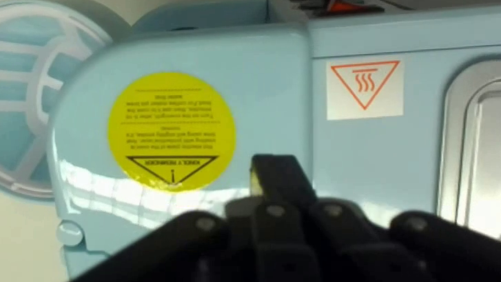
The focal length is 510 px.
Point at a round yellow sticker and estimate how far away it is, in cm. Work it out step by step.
Location: (171, 123)
Opposite edges: (108, 132), (234, 132)
Span in pixels = 234 - 108 = 126 px
Actual span ≈ 6.4 cm
Distance = focal length * actual span / span in pixels = 510 * 6.4 / 126 = 25.9 cm
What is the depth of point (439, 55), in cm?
23.5
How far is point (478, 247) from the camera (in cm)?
11.0
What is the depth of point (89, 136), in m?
0.258
